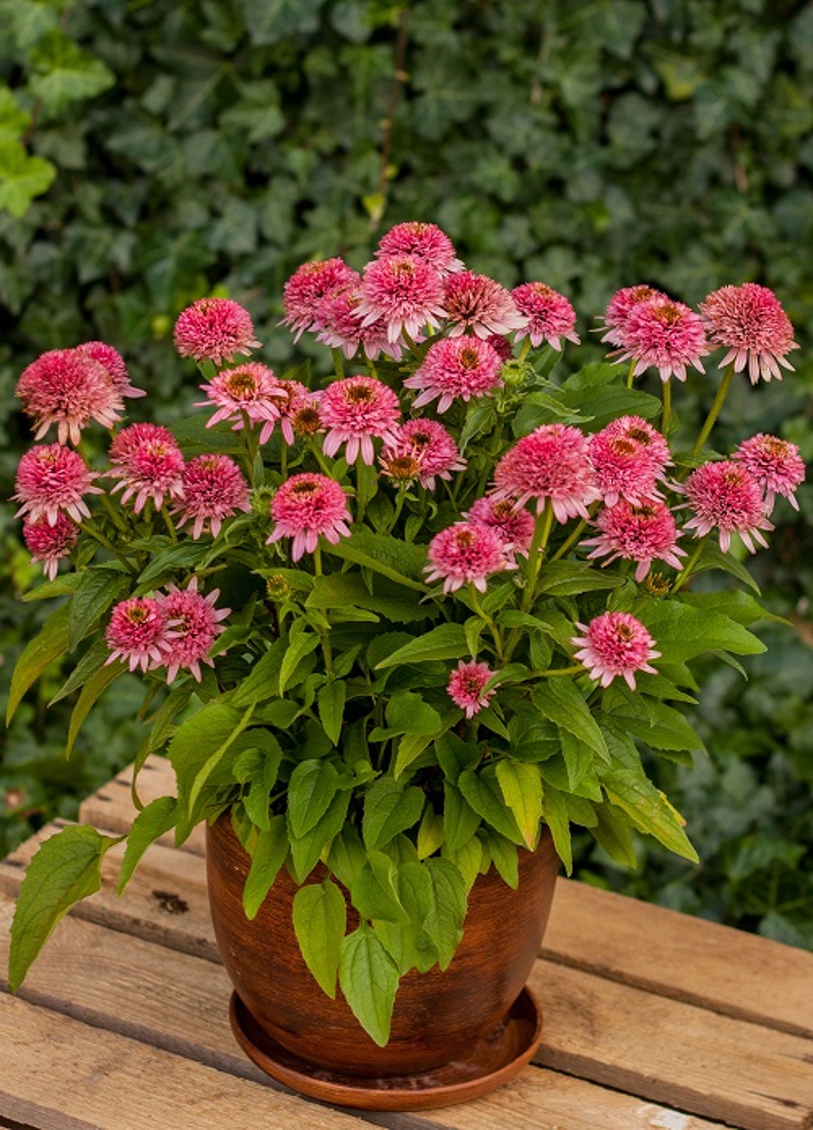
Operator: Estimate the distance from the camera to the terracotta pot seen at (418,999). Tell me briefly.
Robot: 1.50 metres.
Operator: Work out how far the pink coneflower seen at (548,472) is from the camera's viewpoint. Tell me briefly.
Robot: About 1.34 metres from the camera.
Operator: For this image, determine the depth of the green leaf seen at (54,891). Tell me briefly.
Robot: Close to 1.52 metres.
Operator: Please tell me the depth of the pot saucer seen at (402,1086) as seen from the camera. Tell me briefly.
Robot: About 1.55 metres from the camera.
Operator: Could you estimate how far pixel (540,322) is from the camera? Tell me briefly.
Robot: Roughly 1.51 metres.
